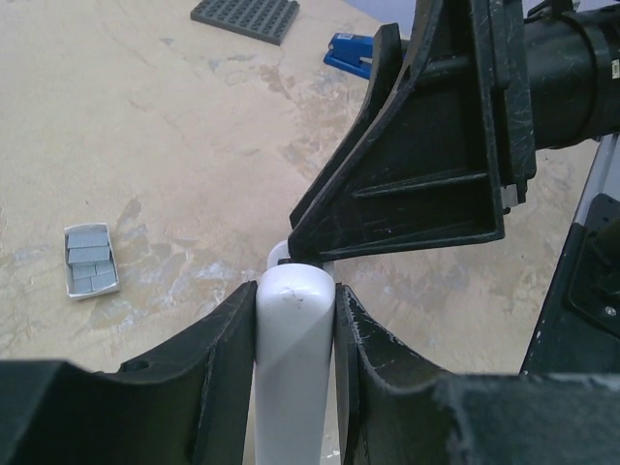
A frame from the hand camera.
**please estimate depth for the spot at <591, 356>**
Approximately 12.5 inches

**Measure the spot at <528, 263> to the spot at <591, 356>, straight line.**
Approximately 3.8 inches

**I wonder if the spot at <528, 263> is further away from the camera than the spot at <252, 87>.**
No

